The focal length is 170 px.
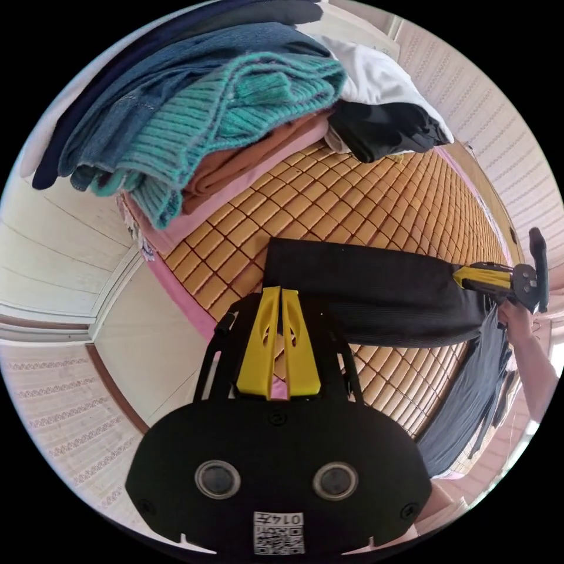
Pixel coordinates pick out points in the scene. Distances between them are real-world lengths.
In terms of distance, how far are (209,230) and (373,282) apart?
0.24 meters

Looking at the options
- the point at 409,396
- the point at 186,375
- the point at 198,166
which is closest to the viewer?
the point at 198,166

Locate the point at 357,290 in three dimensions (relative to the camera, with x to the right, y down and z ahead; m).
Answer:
(0.096, 0.004, 0.207)

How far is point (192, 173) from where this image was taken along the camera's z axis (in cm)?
10.6

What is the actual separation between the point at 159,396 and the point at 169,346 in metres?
0.38

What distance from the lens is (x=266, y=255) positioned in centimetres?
21.8

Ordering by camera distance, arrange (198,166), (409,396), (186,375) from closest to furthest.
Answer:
(198,166) → (409,396) → (186,375)

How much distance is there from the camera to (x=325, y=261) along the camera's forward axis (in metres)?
0.21

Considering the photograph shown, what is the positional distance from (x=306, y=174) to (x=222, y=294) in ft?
0.79

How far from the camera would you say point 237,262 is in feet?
0.70

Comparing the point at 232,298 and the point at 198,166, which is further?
the point at 232,298

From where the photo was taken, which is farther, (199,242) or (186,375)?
(186,375)

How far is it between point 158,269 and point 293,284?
0.727ft

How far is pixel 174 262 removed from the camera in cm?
21.0

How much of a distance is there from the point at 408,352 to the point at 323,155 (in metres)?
0.39

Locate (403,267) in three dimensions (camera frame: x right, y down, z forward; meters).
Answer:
(0.182, -0.030, 0.213)

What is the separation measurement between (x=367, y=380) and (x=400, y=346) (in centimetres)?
6.9

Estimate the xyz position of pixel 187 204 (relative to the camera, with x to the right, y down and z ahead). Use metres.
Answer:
(-0.110, -0.094, 0.156)

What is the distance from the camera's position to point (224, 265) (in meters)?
0.21

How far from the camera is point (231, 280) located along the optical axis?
211 mm

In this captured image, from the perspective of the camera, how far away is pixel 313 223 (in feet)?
0.76

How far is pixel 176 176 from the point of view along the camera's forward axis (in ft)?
0.31

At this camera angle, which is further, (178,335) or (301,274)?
(178,335)
